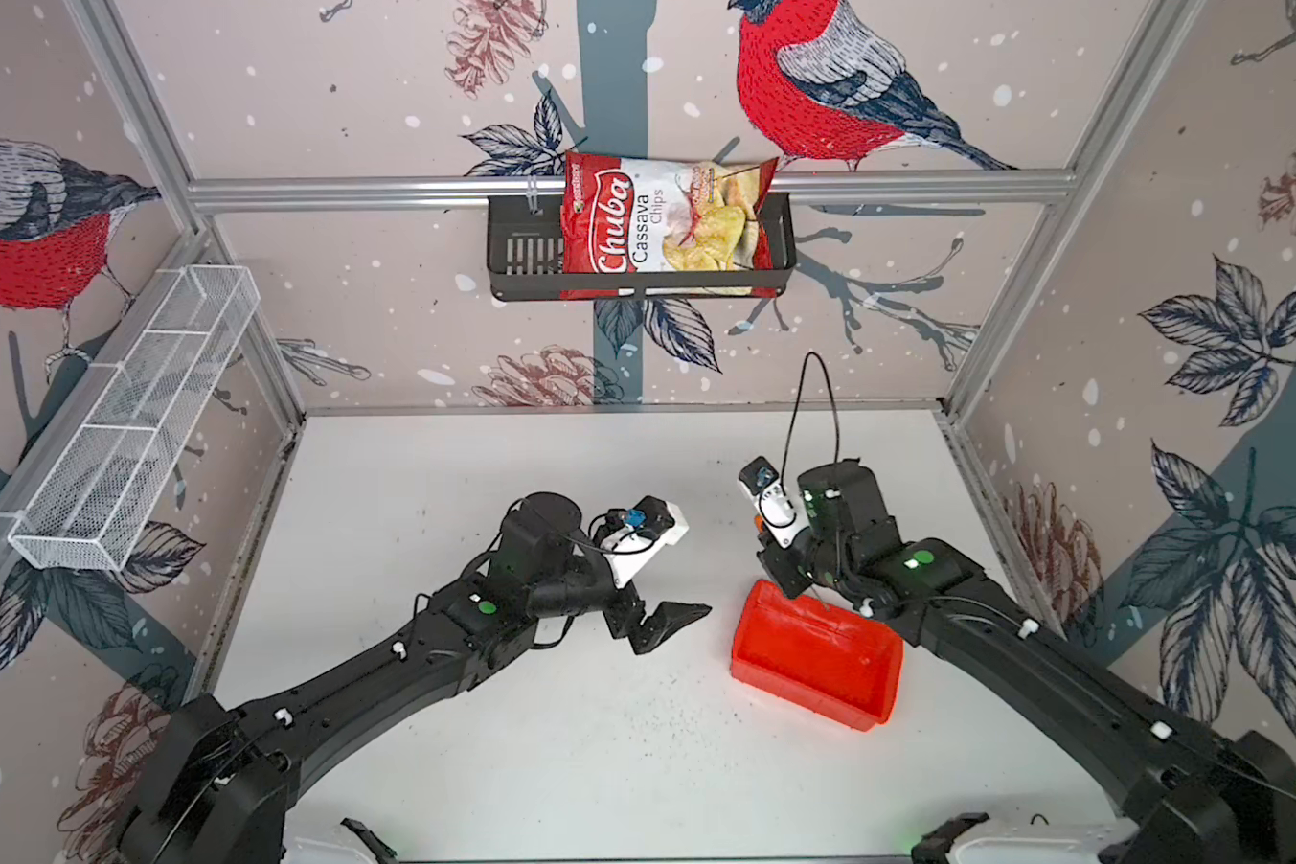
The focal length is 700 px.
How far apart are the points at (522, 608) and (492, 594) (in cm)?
3.0
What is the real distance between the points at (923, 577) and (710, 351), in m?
0.698
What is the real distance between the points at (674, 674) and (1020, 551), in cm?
61.1
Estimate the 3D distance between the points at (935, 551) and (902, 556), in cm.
2.5
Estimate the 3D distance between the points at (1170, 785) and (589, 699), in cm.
60.8
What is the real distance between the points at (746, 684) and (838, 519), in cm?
36.8
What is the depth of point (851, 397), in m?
1.266
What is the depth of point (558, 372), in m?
1.224
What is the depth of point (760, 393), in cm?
125.8
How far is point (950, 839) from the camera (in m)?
0.659
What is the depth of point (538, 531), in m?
0.596
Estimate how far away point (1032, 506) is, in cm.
107.5
